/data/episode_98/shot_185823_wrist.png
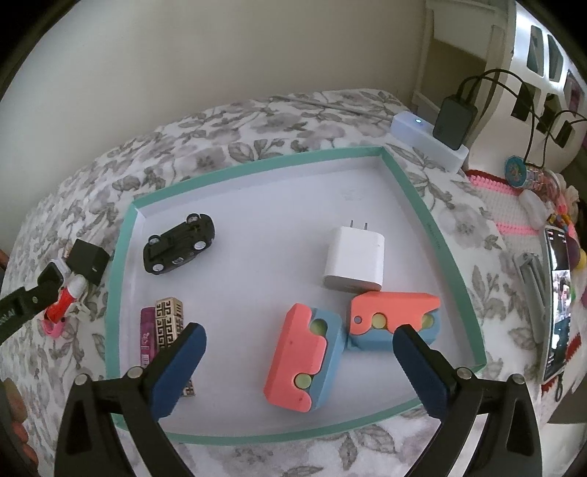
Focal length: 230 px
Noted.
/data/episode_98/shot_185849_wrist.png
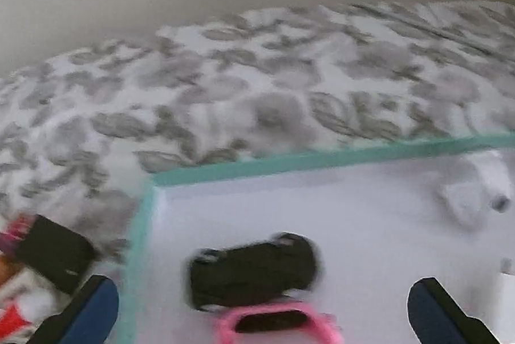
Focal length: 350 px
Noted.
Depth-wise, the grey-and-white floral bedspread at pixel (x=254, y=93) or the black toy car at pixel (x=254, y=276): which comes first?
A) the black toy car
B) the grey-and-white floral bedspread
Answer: A
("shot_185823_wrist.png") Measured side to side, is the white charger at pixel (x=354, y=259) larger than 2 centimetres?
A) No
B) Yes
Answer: B
